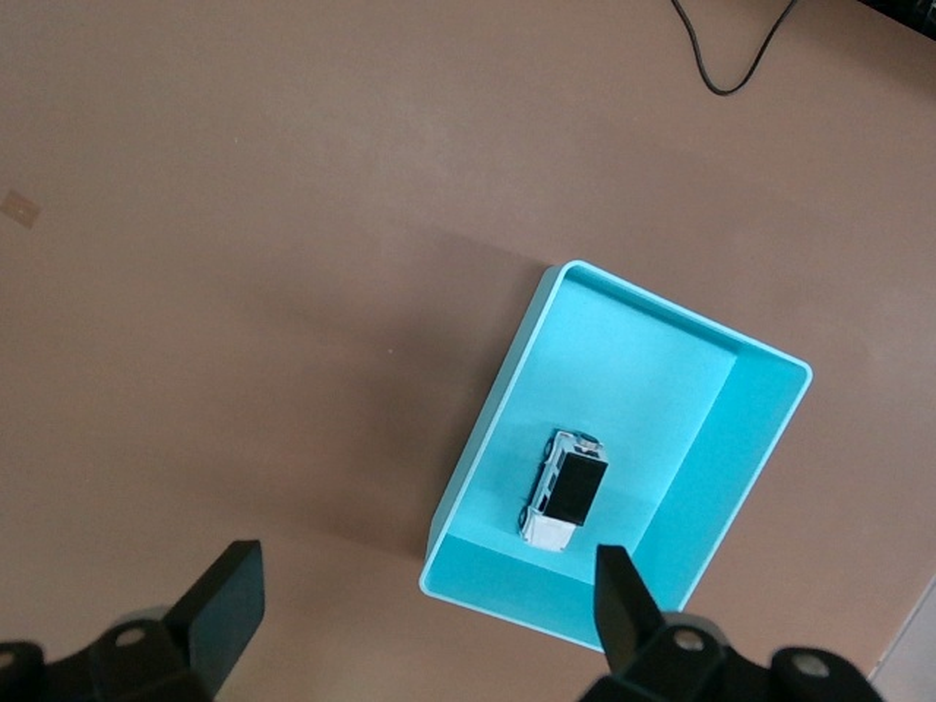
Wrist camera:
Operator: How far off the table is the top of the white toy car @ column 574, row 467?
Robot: 5.4 centimeters
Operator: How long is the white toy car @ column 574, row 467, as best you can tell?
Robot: 12.4 centimeters
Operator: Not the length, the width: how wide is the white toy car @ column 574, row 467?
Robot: 5.8 centimeters
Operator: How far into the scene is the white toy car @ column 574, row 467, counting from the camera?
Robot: 53.5 centimeters
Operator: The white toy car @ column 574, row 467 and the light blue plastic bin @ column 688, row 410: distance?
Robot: 14.4 centimeters
